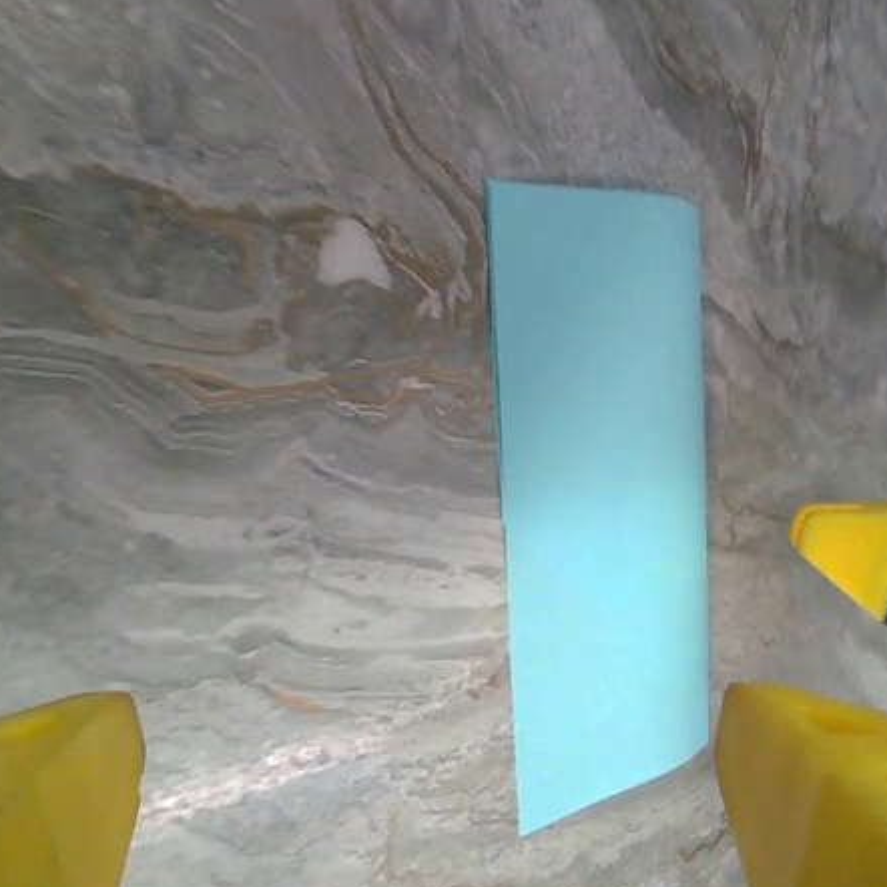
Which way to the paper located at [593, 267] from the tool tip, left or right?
Looks like right.
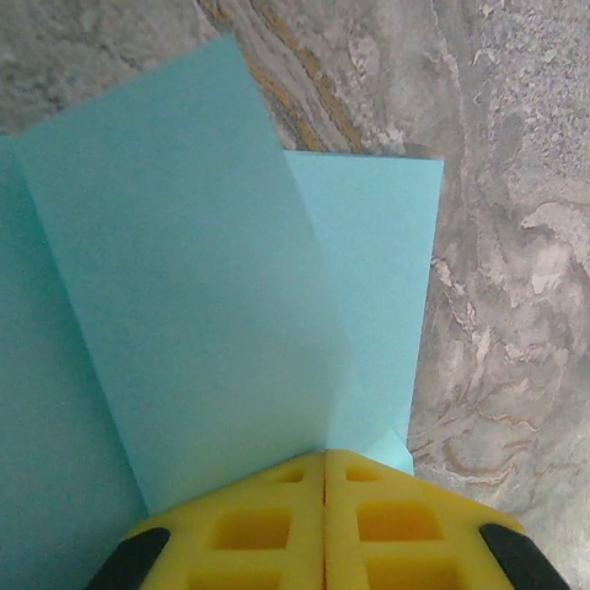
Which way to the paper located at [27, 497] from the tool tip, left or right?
Looks like left.
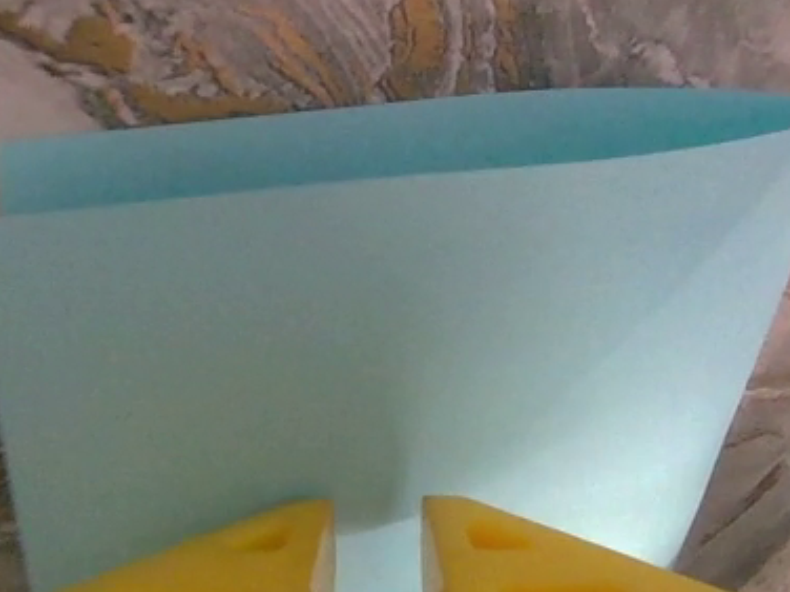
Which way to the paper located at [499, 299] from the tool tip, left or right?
Looks like right.
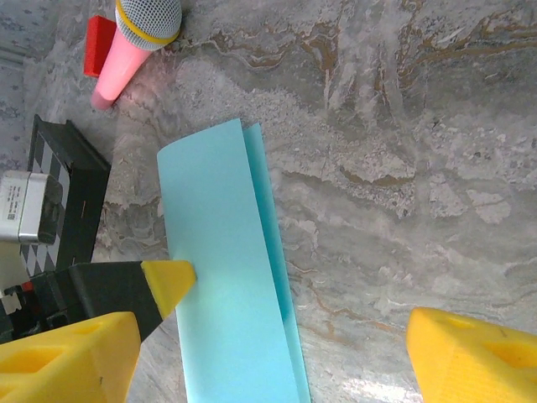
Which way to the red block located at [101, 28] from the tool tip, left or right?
Looks like left.
